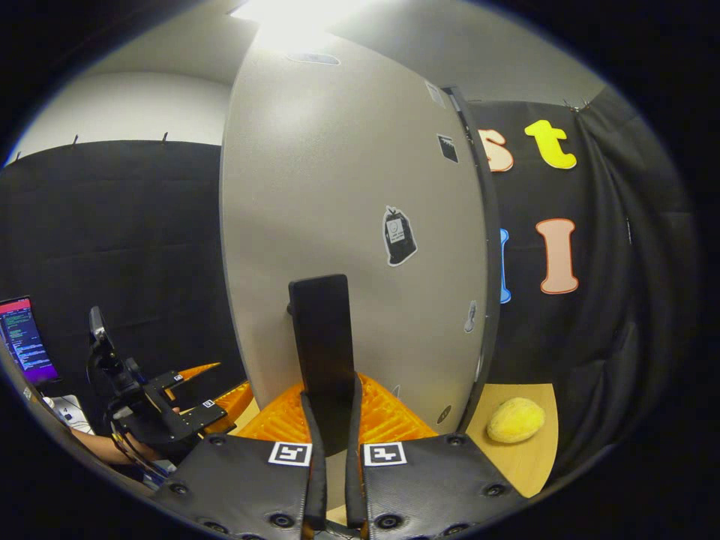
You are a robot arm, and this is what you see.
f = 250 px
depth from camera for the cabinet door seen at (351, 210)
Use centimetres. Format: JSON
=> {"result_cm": 15.3}
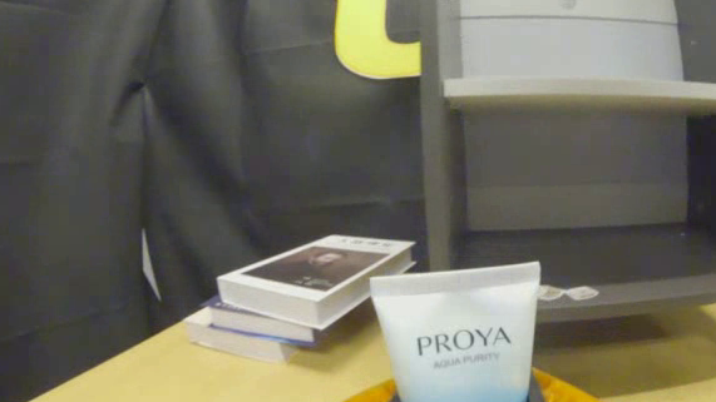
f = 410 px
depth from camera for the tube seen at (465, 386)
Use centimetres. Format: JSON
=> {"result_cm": 10.4}
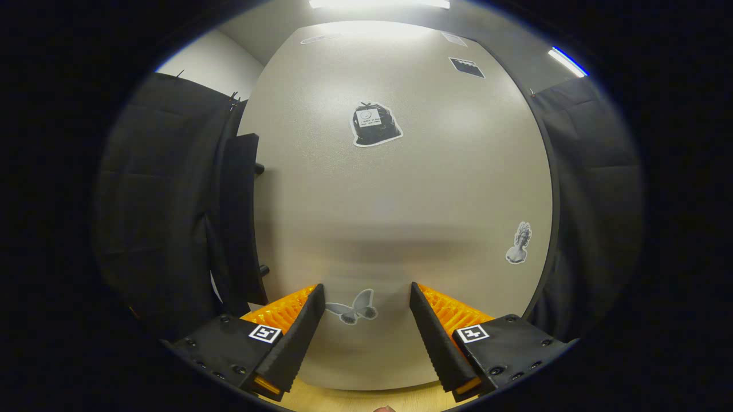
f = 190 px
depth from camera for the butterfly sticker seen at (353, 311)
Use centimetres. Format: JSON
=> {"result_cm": 14.3}
